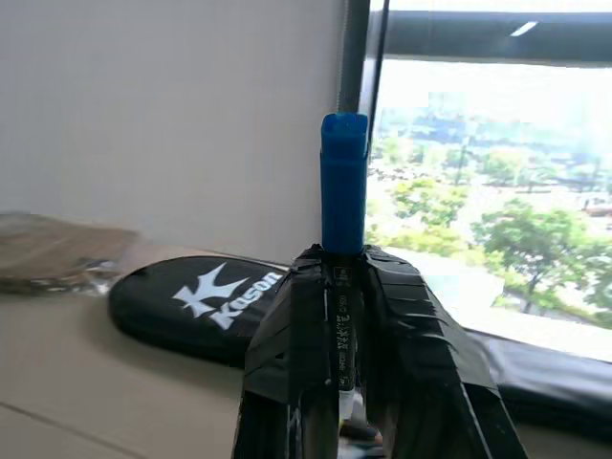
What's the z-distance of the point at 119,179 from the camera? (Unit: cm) Looks like 82.9 cm.
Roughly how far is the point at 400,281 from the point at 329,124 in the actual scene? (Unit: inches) Just about 1.5 in.
